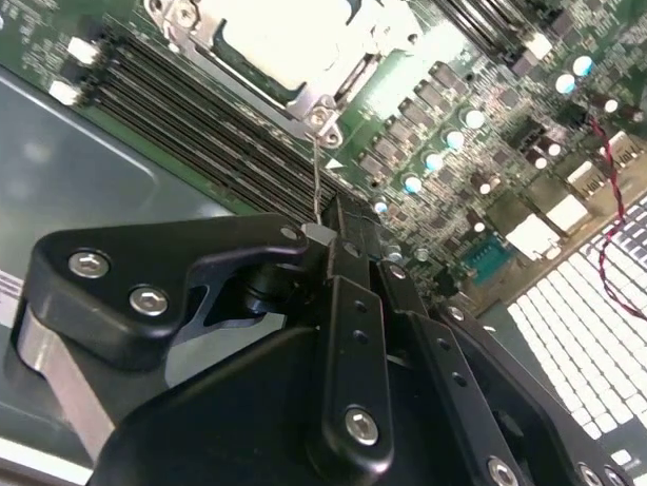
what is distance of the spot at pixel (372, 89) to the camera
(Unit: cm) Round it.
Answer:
19 cm
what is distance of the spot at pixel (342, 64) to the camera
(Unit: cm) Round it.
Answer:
18 cm
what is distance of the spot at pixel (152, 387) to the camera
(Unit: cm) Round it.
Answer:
7 cm
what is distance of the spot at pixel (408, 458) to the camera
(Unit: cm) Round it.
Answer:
7 cm
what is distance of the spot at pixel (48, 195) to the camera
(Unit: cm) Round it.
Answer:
15 cm
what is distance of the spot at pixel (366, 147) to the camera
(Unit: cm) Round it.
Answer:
21 cm
